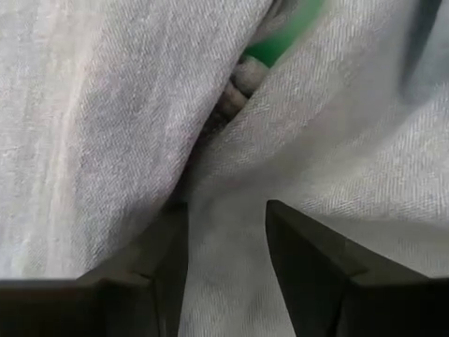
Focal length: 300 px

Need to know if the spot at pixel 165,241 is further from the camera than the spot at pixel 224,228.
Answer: No
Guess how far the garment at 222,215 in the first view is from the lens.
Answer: Roughly 0.117 m.
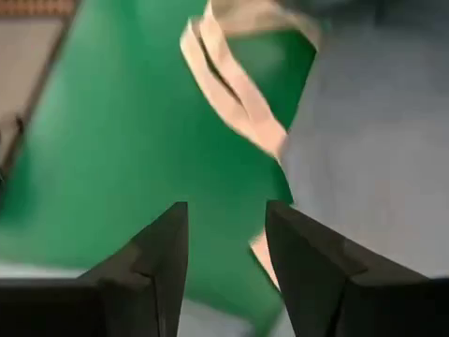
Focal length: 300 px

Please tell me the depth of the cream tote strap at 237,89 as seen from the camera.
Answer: Its depth is about 0.328 m.
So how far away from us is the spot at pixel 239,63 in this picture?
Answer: 0.355 m.
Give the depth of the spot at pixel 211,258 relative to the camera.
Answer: 0.256 m from the camera.
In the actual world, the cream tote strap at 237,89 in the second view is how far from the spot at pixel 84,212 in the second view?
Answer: roughly 0.201 m
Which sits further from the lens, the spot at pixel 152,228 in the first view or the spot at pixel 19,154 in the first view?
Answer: That's the spot at pixel 19,154 in the first view.
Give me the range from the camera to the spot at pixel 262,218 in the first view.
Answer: Its depth is about 0.119 m.
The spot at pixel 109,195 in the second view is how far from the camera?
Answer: It's 0.284 m away.
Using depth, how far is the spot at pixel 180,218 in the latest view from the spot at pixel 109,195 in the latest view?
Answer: I get 0.221 m.
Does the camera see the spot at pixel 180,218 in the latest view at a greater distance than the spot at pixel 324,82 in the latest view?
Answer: No
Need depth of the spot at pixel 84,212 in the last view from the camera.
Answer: Its depth is about 0.277 m.
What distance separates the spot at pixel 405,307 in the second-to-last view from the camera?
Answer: The depth is 0.046 m.
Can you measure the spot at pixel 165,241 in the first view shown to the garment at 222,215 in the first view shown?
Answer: Roughly 0.047 m in a straight line.
